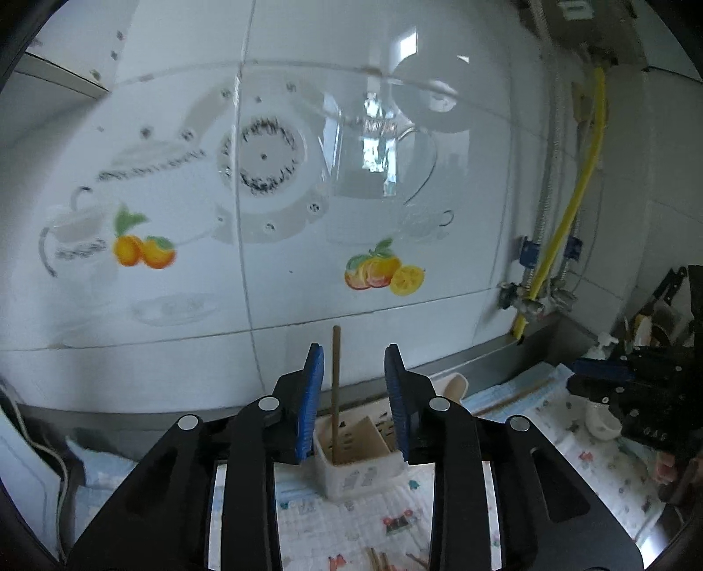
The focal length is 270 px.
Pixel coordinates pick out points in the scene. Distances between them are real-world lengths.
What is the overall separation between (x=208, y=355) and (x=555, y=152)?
1.607 ft

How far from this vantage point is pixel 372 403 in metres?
0.27

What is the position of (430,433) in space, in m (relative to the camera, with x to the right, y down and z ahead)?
(0.022, 0.043, 0.067)

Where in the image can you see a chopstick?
[336,391]

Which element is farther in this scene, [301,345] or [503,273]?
[503,273]

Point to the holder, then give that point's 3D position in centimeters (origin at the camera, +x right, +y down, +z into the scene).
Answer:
(358, 472), at (0.4, 18.7, 22.2)

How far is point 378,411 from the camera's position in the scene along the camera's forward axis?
11.07 inches

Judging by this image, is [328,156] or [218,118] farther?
[328,156]

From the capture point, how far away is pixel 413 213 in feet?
0.90

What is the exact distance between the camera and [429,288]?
32.3 centimetres

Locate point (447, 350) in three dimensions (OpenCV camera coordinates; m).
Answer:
(0.144, 0.102, 0.393)

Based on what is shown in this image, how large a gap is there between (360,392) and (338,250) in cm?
18.9

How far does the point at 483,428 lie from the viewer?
6.7cm

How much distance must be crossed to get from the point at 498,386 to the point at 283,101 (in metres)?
0.58

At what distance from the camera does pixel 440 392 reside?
0.32 m

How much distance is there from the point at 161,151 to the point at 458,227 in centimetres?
31.8

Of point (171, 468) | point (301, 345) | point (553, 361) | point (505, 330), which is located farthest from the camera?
point (553, 361)

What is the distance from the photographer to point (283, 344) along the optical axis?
0.908ft

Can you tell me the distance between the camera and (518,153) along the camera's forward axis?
0.30 meters
